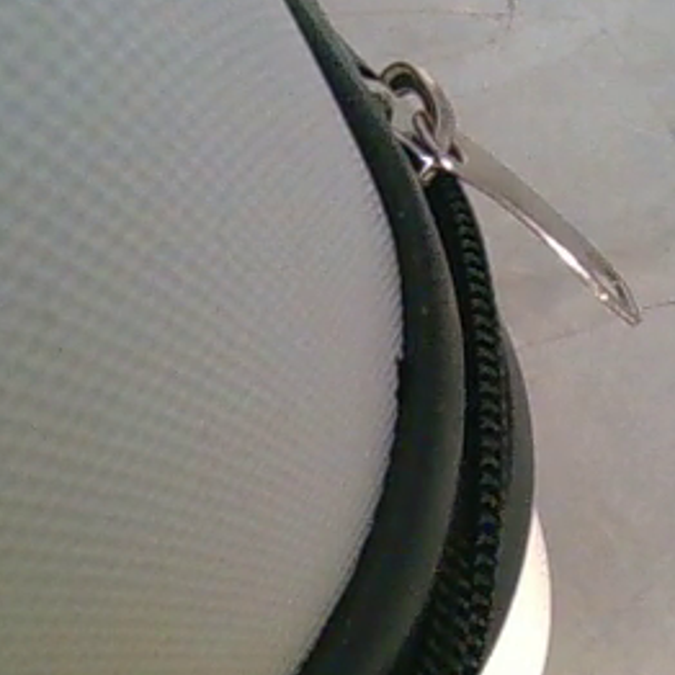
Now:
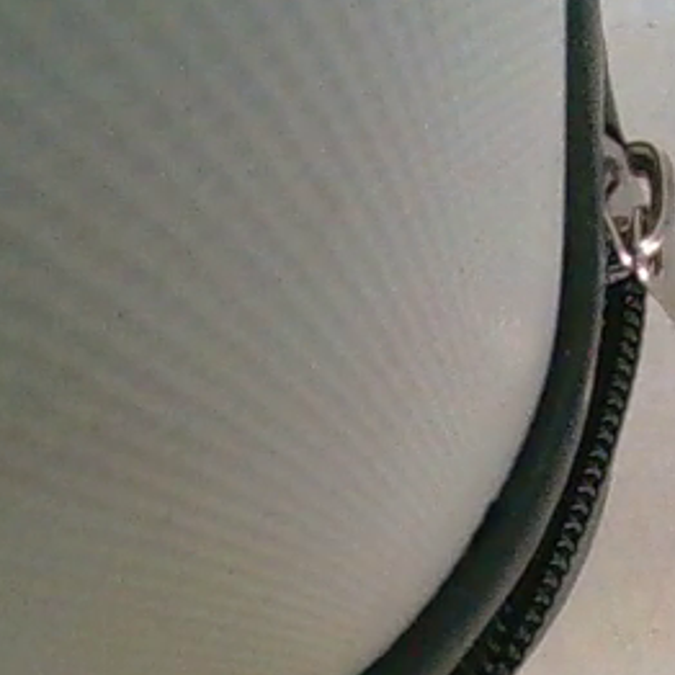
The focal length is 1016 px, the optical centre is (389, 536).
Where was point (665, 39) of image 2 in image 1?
[500, 100]
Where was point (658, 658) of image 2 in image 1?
out of view
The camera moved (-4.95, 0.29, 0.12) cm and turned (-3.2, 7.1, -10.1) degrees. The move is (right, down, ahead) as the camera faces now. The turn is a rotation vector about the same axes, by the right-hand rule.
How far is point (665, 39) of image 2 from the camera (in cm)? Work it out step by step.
In image 1: (500, 100)
Lens distortion: small
With the camera's turn undone = (500, 100) rotated by (3.2, -7.1, 10.1) degrees = (456, 52)
Disparity in x = 456 − 665 = -209 px
Pixels from centre = 456 − 389 = 67 px
Depth = (focal length × move right − pixels from centre × move ahead) / disparity = (1016 × (-4.95) − 67 × 0.12) / (-209) = (-5029.2 − 8.04) / (-209) = -5037.24 / (-209) = 24.1 cm
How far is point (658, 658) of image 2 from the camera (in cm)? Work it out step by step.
In image 1: out of view, so can't triangulate
Depth by eye ≈ 18.9 cm
